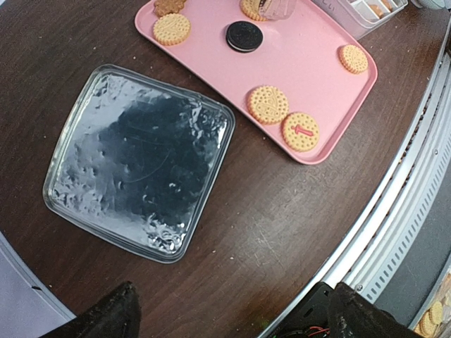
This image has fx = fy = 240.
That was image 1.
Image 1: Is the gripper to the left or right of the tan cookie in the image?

Left

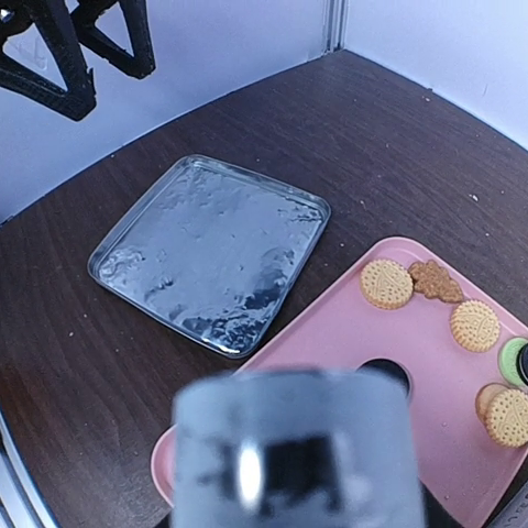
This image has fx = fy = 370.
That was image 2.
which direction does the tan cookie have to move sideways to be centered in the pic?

Left

